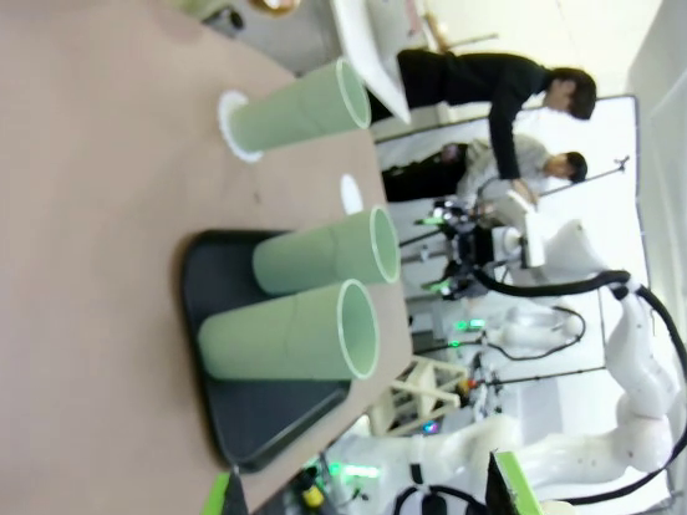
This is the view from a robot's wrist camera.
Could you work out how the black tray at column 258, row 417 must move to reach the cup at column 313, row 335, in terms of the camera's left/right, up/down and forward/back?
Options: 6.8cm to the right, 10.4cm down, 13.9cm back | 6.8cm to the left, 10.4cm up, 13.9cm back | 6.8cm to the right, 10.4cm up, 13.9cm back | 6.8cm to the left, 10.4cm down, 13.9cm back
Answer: 6.8cm to the right, 10.4cm up, 13.9cm back
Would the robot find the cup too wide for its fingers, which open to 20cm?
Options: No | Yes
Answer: No
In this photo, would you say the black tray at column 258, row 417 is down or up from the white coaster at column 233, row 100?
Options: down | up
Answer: down
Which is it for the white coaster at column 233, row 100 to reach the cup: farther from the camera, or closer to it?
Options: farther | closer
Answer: closer
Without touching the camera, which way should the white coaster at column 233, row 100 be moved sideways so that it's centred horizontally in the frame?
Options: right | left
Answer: right
